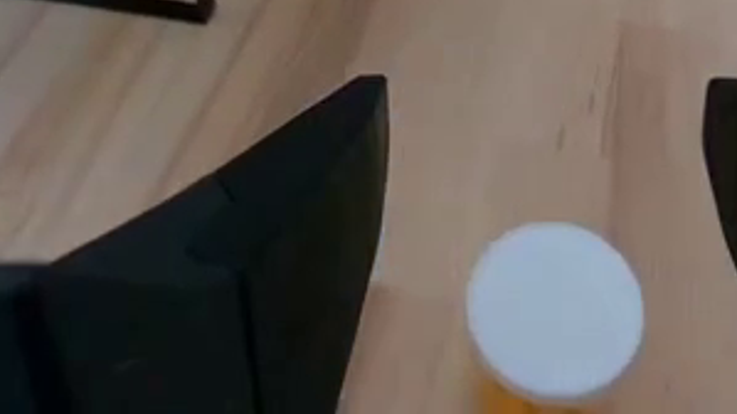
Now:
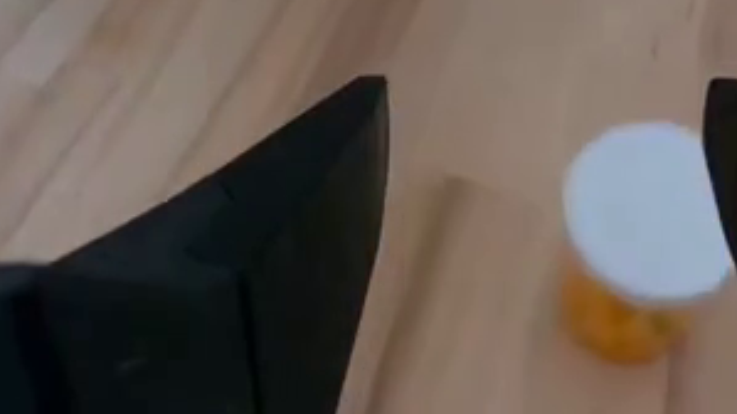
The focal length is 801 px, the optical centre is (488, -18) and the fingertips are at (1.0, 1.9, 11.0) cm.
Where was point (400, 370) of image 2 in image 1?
out of view
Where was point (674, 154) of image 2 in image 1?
[569, 252]
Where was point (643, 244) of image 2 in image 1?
[542, 342]
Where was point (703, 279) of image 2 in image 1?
[600, 371]
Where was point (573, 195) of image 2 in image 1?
[476, 298]
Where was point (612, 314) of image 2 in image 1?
[522, 411]
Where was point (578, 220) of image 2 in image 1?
[480, 322]
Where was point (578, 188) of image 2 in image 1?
[480, 290]
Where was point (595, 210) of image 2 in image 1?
[496, 313]
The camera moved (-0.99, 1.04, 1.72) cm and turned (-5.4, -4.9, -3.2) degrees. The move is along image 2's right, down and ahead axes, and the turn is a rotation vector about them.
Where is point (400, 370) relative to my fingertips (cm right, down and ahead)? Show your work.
Same point in image 1: out of view, so can't triangulate
Depth by eye ≈ 22.7 cm
Right of the camera = (x − centre x) × depth ÷ focal length = (400 − 488) × 22.7 ÷ 801 = -2.5 cm
Down from the camera = (y − centre y) × depth ÷ focal length = (370 − (-18)) × 22.7 ÷ 801 = 11.0 cm
Offset = (right, down, depth) − fingertips = (-2.5, 11.0, 22.7) − (1.0, 1.9, 11.0) = (-3.5, 9.1, 11.7) cm
Between the fingers? no
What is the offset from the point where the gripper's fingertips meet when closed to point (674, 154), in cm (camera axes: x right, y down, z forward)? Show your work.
Same point in image 1: (569, 252)
Lens distortion: small
With the camera's turn undone = (569, 252) rotated by (5.4, 4.9, 3.2) degrees = (623, 179)
Shift in x = 623 − 674 = -51 px
Pixels from centre = 623 − 488 = 135 px
Depth = (focal length × move right − pixels from centre × move ahead) ÷ shift = (801 × (-0.99) − 135 × 1.72) ÷ (-51) = (-792.99 − 232.2) ÷ (-51) = -1025.19 ÷ (-51) = 20.1 cm
Right of the camera = (x − centre x) × depth ÷ focal length = (674 − 488) × 20.1 ÷ 801 = 4.7 cm
Down from the camera = (y − centre y) × depth ÷ focal length = (154 − (-18)) × 20.1 ÷ 801 = 4.3 cm
Offset = (right, down, depth) − fingertips = (4.7, 4.3, 20.1) − (1.0, 1.9, 11.0) = (3.7, 2.4, 9.1) cm
Between the fingers? no
